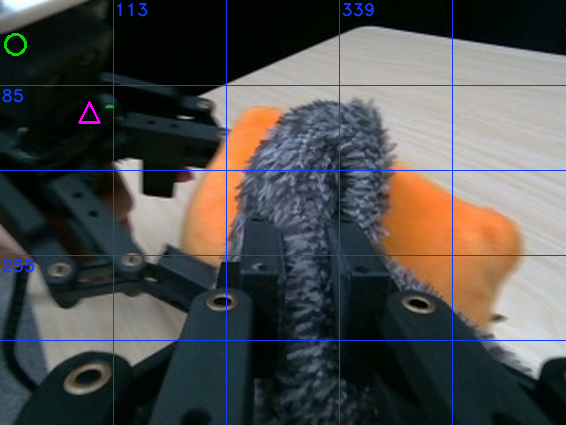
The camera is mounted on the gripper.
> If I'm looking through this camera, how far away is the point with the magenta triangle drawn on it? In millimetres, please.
159 mm
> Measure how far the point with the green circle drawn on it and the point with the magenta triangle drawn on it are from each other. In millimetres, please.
39 mm
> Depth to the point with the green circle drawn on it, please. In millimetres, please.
123 mm
